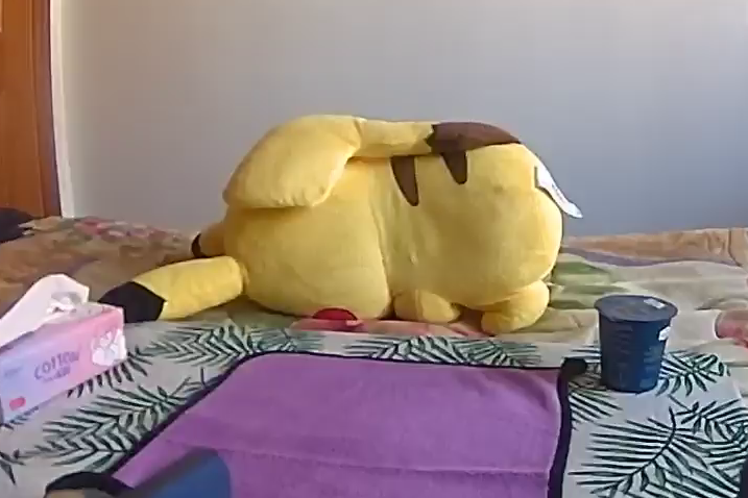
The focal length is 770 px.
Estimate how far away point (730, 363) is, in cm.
70.0
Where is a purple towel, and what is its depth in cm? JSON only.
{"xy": [355, 456], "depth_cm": 49.5}
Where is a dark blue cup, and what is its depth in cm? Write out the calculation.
Pixel: (632, 320)
Edge pixels: (600, 341), (664, 345)
Size in pixels = sqrt((664 - 600)^2 + (345 - 341)^2) = 64 px
True size ≈ 5.1 cm
Distance from the camera = focal length * true size / size in pixels = 770 * 5.1 / 64 = 61.4 cm
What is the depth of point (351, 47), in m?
1.792
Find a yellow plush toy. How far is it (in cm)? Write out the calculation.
Pixel: (424, 222)
Edge pixels: (338, 308), (345, 116)
Size in pixels = sqrt((345 - 338)^2 + (308 - 116)^2) = 192 px
True size ≈ 21.4 cm
Distance from the camera = focal length * true size / size in pixels = 770 * 21.4 / 192 = 85.8 cm
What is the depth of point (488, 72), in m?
1.771
